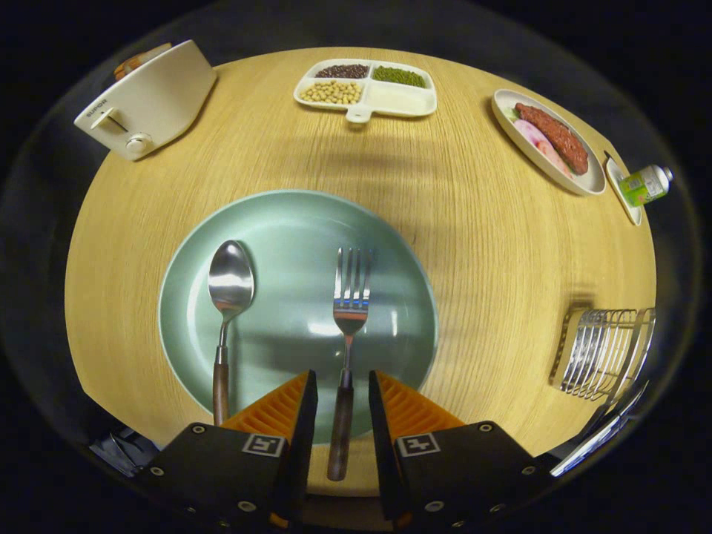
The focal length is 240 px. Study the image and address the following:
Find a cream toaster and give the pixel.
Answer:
(148,99)

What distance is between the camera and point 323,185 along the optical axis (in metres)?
0.20

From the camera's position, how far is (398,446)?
0.06 meters

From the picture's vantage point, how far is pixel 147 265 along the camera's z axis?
0.618 feet

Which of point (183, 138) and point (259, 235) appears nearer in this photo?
point (259, 235)

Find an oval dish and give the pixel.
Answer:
(549, 142)

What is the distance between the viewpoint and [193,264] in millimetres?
165

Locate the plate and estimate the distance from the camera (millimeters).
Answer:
(279, 223), 179 millimeters

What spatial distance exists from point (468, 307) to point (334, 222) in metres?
0.13

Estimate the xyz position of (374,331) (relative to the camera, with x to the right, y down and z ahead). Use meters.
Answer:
(0.013, 0.053, 0.170)

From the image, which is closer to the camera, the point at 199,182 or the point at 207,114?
the point at 199,182

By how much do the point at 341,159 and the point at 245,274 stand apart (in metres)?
0.14

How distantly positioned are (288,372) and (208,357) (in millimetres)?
72

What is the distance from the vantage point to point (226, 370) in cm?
14.1

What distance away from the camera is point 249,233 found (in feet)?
0.59

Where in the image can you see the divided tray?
(366, 91)

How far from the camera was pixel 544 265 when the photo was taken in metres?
0.19

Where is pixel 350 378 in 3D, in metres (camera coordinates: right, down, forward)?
(-0.003, 0.083, 0.143)

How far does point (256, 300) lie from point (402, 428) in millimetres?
146

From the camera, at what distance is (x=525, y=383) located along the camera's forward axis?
167mm

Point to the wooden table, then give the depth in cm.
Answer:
(478, 245), 19.1 cm

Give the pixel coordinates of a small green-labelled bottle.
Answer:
(646, 185)

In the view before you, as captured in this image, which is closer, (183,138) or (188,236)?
(188,236)
